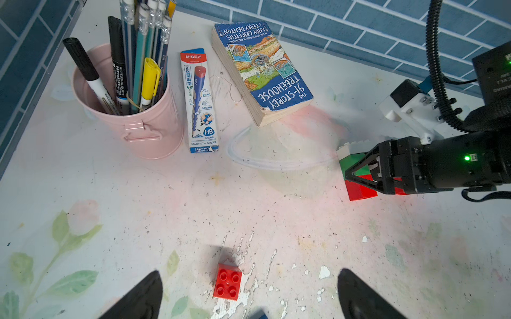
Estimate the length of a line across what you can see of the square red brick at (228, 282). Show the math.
Real size ≈ 3.2 cm
Endpoints: (216, 280), (240, 284)
Apparent size = √((240 - 216)² + (284 - 280)²) = 24 px
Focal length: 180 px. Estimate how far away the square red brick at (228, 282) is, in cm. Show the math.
Distance = focal length · real size / apparent size = 180 · 3.2 / 24 = 24.0 cm
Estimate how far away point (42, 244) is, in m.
0.23
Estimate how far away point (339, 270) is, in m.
0.30
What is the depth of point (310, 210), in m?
0.32
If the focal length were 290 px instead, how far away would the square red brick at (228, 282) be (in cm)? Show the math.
Distance = focal length · real size / apparent size = 290 · 3.2 / 24 = 38.7 cm
